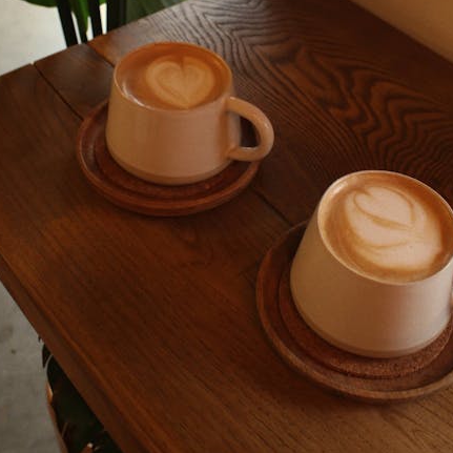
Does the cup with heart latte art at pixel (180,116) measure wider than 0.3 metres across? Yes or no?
no

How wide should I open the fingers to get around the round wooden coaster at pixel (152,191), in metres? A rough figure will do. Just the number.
0.12

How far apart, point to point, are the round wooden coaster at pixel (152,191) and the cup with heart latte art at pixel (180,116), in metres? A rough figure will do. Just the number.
0.07

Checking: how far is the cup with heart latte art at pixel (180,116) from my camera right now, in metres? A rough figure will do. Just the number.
0.81

